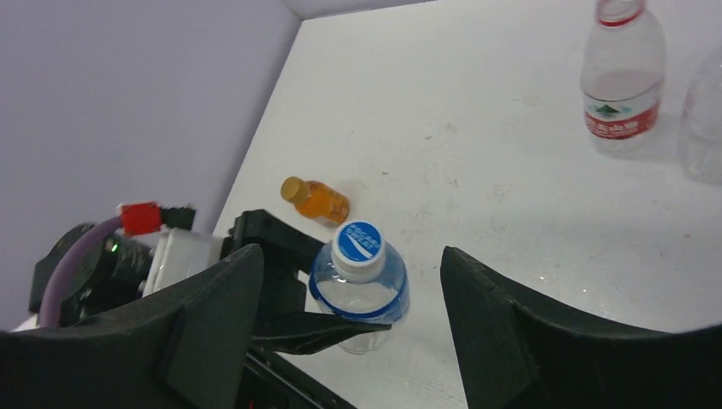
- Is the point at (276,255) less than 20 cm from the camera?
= no
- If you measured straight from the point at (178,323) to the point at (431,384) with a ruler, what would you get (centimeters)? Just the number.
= 47.0
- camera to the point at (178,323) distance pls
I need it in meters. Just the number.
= 0.079
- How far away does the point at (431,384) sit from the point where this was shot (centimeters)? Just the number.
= 47.8
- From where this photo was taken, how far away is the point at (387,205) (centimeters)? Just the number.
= 60.4
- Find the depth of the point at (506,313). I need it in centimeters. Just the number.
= 8.5
